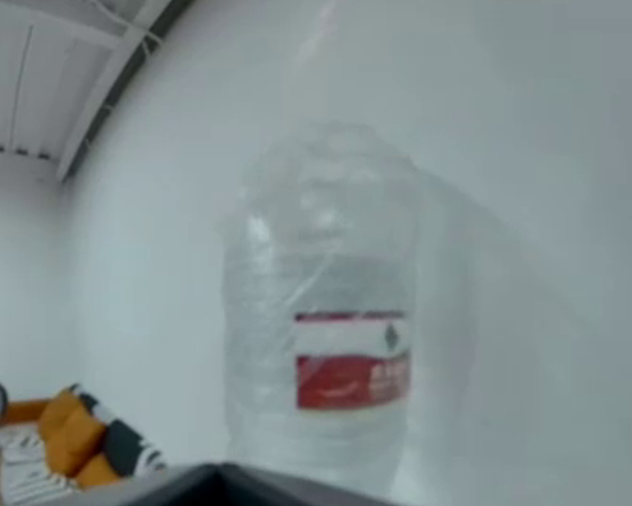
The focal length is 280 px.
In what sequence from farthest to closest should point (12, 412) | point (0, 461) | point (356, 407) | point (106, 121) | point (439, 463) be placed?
point (106, 121) → point (12, 412) → point (0, 461) → point (439, 463) → point (356, 407)

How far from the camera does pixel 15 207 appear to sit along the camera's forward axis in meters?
1.768

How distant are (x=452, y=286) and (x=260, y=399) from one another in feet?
1.106

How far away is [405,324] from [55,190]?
10.891ft

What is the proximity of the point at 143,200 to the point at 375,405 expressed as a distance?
1233mm

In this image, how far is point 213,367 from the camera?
2.301 feet

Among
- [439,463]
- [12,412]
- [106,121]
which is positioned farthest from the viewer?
[106,121]

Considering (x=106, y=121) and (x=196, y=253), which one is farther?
(x=106, y=121)

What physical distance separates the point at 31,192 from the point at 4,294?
107.5 centimetres

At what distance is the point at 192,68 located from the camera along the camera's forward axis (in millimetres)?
1045

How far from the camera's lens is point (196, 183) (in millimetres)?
887

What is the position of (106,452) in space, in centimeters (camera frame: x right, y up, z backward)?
(-93.5, -90.9, -83.8)

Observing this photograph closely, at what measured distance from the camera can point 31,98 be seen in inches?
55.66

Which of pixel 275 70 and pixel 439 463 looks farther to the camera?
pixel 275 70

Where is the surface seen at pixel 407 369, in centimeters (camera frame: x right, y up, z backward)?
(11.7, -13.5, -33.5)

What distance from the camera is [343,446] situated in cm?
25.8

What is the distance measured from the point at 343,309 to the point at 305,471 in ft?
0.587

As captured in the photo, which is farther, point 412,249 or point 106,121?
point 106,121

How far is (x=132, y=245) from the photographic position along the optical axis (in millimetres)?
1119

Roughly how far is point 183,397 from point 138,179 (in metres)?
1.040

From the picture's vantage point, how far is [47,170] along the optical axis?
2.108 meters

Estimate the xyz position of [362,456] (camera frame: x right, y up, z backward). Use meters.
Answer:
(0.064, -0.214, -0.265)

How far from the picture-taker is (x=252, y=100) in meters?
0.790
